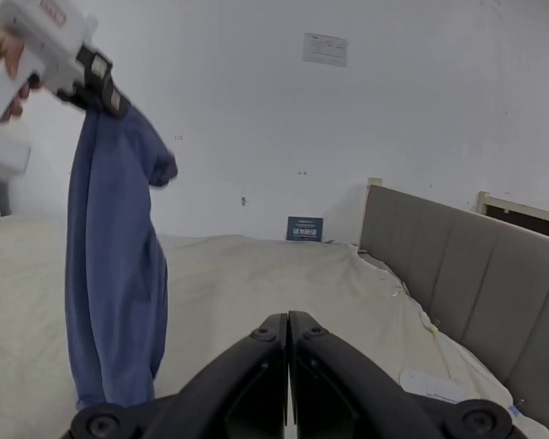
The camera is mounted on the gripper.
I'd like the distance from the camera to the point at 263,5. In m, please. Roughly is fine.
1.04 m

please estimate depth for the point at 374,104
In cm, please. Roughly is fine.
119 cm

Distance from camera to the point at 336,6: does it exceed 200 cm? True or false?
False

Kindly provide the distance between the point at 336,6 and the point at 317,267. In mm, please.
1287 mm

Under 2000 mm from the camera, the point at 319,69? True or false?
True

